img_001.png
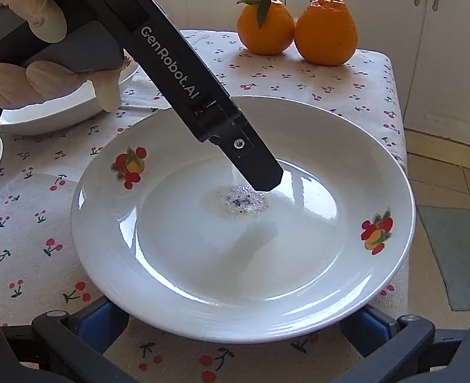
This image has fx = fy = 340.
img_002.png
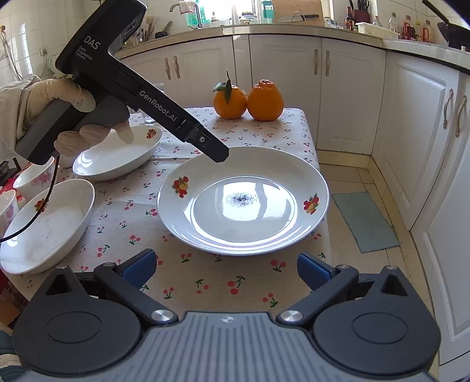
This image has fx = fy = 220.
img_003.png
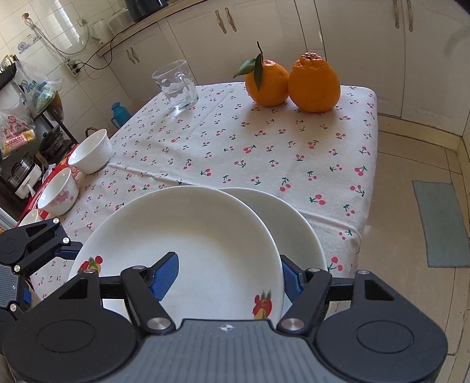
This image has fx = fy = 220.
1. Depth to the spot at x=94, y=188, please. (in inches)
Roughly 15.0 inches.
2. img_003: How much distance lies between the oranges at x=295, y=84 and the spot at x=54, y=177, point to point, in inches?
Roughly 20.1 inches.
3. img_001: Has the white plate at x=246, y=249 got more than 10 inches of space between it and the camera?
No.
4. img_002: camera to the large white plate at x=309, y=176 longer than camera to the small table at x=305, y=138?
No.
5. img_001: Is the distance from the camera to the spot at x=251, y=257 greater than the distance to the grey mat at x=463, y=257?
No.
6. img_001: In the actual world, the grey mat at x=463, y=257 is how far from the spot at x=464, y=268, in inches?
Roughly 1.7 inches.
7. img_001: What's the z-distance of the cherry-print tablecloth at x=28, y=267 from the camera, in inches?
Roughly 6.9 inches.
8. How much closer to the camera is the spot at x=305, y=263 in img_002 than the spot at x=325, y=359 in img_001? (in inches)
1.0 inches.
